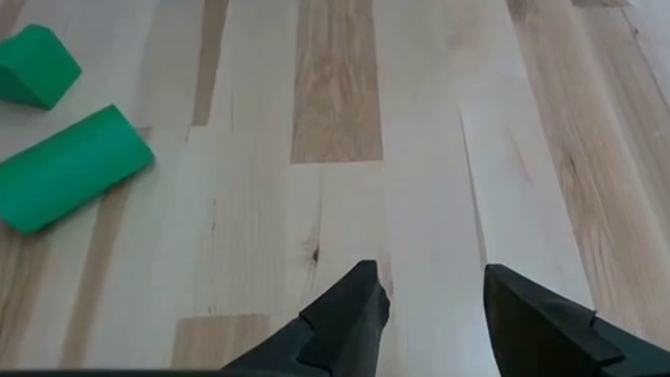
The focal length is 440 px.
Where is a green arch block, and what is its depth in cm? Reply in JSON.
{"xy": [20, 60], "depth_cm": 20.3}
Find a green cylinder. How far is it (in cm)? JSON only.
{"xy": [63, 167], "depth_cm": 18.1}
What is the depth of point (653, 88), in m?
0.251
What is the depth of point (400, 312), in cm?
18.3
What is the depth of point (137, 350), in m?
0.171
